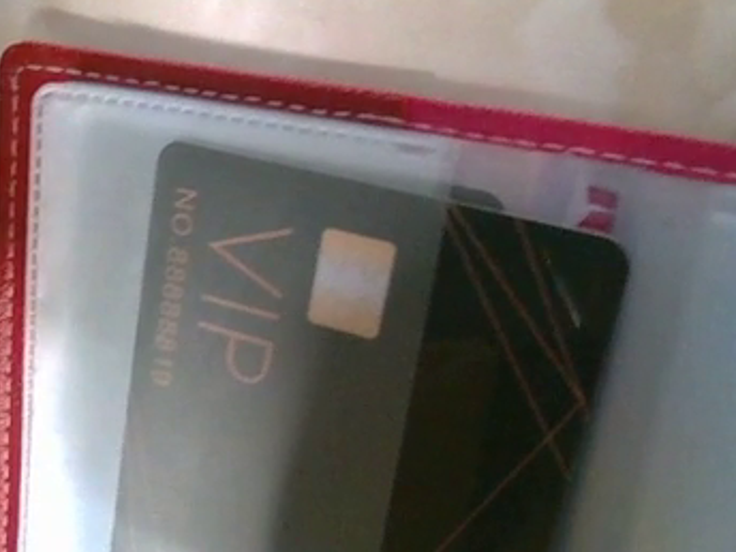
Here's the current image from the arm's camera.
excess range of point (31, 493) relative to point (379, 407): 1.1in
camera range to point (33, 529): 5.1in
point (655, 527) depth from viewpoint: 3.7in
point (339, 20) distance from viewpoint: 4.0in
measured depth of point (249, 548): 4.4in
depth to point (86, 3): 4.5in
